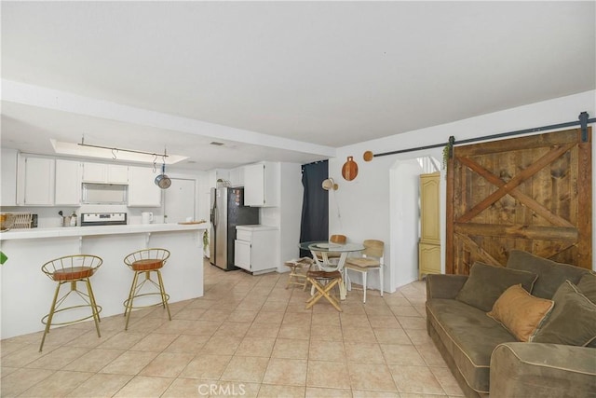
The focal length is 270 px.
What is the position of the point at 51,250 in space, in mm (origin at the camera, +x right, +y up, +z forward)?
(-2760, -574, 3010)

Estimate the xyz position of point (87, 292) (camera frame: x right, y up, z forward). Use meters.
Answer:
(-2.52, -1.11, 3.21)

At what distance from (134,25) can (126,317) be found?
127 inches

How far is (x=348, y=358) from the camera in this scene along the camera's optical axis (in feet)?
8.06

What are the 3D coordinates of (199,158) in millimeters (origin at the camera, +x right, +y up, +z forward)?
(-1919, 782, 5246)

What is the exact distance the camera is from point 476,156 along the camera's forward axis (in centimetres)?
329

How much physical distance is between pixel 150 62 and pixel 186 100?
725 millimetres

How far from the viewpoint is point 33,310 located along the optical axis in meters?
2.91

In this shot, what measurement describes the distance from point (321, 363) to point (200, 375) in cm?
102

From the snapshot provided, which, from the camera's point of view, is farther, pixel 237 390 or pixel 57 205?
pixel 57 205

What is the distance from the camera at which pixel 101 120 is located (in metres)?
2.89

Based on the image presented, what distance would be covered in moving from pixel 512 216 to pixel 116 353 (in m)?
4.30

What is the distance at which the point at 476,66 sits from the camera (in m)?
2.12

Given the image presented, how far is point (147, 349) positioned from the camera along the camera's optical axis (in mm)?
2584

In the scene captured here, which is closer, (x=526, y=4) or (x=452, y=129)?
(x=526, y=4)

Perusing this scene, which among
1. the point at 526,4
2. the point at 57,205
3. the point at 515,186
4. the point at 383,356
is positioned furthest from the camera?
the point at 57,205

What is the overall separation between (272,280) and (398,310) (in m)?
2.31

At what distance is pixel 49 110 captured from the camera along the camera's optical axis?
8.48 feet

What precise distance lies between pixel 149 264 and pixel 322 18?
308cm

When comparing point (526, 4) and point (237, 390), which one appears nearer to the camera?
point (526, 4)

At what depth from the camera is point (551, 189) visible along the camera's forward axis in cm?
274

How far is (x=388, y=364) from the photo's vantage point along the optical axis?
2363 millimetres

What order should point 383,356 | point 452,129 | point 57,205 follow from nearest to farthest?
point 383,356
point 452,129
point 57,205
